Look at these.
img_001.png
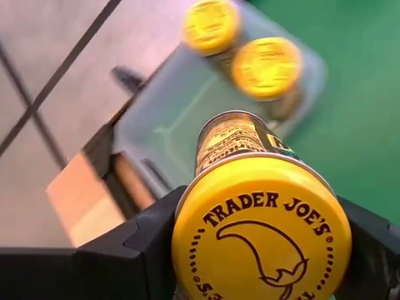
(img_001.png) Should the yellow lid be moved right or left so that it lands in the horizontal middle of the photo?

left

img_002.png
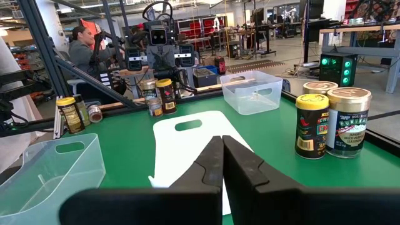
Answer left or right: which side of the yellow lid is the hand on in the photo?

left

